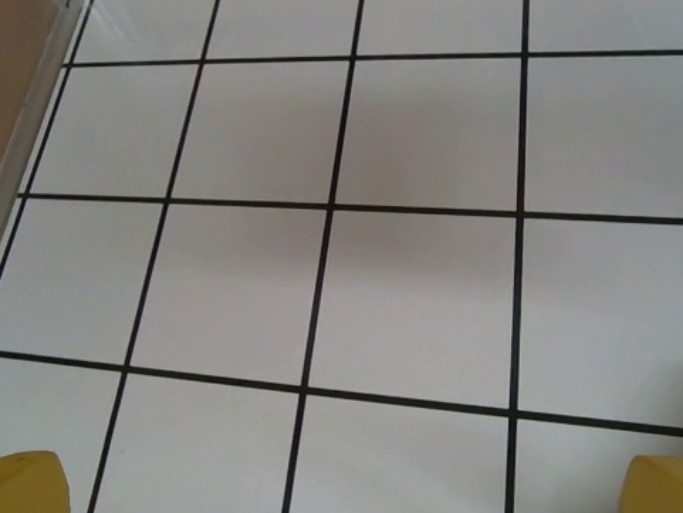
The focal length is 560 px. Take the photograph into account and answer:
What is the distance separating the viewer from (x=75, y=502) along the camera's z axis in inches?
10.85

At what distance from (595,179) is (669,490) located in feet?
0.772

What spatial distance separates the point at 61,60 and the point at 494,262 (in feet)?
1.069

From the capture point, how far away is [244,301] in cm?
30.0

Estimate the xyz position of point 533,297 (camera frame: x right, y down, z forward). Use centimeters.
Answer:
(9.3, 2.0, 27.3)

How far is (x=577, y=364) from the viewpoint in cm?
25.8

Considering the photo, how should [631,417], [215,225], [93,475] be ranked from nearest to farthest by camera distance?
[631,417]
[93,475]
[215,225]

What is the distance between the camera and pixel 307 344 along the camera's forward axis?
0.935 ft

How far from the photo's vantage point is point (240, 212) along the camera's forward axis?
320 mm

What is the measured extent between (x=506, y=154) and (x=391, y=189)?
64 millimetres

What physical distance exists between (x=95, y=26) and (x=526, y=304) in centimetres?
34.5

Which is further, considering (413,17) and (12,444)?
(413,17)

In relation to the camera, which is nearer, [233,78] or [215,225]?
[215,225]

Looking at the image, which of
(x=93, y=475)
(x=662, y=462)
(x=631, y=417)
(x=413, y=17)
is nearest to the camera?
(x=662, y=462)

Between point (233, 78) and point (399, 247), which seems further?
point (233, 78)

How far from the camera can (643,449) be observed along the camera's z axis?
240mm

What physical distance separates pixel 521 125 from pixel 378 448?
0.611 ft

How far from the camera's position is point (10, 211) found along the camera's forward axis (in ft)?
1.156

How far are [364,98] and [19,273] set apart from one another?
0.231 m

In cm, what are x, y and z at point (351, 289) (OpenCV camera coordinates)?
(0.5, 1.7, 29.1)

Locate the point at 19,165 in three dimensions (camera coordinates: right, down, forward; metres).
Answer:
(-0.212, -0.060, 0.366)

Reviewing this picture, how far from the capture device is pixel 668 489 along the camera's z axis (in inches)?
3.20

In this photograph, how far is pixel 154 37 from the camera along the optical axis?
38.3cm
